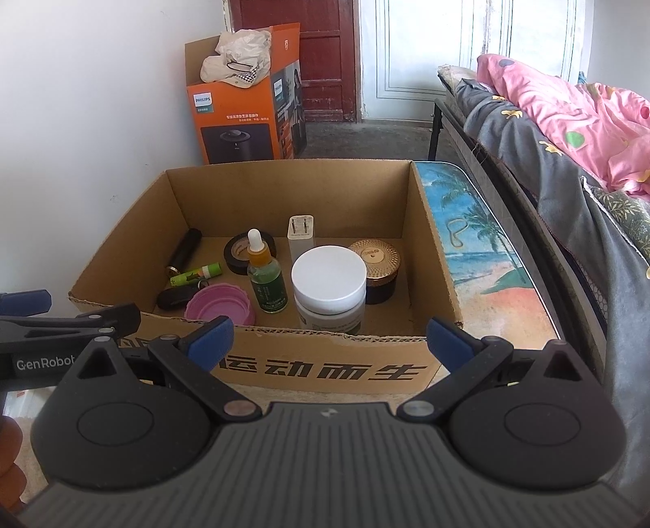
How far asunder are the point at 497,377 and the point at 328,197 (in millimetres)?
301

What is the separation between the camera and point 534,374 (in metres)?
0.061

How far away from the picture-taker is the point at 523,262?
34.0 centimetres

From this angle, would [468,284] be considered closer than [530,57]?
Yes

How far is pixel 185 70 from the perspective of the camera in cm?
118.8

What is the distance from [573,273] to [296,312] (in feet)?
1.210

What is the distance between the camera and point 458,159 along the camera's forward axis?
1521 millimetres

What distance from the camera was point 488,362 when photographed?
0.235 ft

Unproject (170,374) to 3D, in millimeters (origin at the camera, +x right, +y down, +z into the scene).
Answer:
(-41, 33, 67)

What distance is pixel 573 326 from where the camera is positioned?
0.306 m

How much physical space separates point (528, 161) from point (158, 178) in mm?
611

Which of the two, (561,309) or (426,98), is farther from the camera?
(426,98)

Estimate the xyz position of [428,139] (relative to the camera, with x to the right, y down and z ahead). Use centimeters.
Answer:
(61.9, -68.6, 173.5)

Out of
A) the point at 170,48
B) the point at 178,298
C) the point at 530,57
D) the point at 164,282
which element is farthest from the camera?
the point at 530,57

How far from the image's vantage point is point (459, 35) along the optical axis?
56.14 inches

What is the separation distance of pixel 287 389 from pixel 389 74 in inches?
76.85

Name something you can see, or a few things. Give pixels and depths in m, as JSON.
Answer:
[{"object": "white-capped plastic jar", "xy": [329, 280], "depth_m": 0.196}, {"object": "white charger plug", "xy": [301, 238], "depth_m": 0.321}, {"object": "gold ridged lid", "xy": [374, 260], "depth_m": 0.295}, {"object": "green dropper bottle", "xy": [266, 280], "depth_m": 0.274}]

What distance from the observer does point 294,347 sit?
0.179 meters
